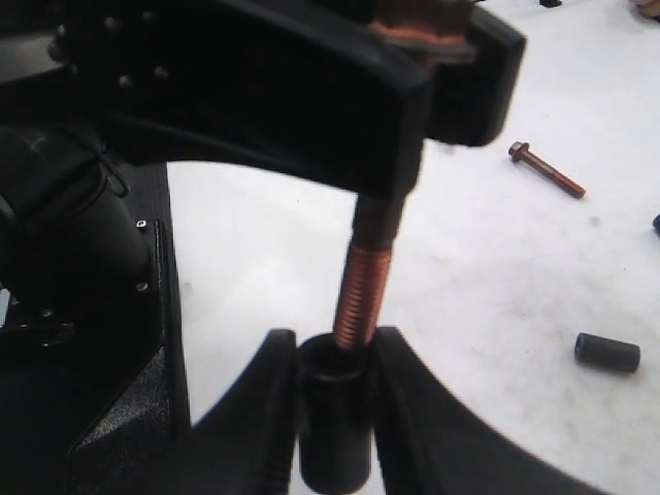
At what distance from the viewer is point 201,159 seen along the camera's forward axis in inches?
4.43

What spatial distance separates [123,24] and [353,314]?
74 mm

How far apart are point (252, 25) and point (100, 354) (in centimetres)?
34.2

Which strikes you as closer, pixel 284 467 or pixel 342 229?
pixel 284 467

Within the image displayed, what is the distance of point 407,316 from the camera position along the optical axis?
36.5 centimetres

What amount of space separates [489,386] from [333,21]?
0.958 ft

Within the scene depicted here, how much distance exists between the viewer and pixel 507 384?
0.32 metres

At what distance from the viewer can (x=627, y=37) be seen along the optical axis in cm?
58.8

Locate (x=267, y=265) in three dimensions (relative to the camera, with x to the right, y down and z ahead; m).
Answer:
(-0.052, 0.033, 0.414)

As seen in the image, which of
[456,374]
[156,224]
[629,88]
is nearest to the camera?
[456,374]

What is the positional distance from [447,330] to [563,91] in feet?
1.05

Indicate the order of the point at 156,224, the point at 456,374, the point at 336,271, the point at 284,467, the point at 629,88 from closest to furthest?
the point at 284,467 < the point at 456,374 < the point at 336,271 < the point at 156,224 < the point at 629,88

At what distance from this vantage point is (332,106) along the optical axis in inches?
3.38

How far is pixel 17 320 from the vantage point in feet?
1.25

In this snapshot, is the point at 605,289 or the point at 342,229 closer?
the point at 605,289

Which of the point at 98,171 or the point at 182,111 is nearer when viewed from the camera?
the point at 182,111

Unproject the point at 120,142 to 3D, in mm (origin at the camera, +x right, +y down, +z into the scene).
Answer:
(-50, -20, 121)

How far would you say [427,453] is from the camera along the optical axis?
6.9cm

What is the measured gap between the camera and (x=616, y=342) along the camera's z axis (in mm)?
318

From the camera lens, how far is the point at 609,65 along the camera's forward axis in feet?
1.81

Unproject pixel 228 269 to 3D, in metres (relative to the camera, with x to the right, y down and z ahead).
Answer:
(-0.084, 0.036, 0.415)

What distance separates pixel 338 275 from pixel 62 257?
0.20 m

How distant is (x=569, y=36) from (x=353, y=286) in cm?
61.9
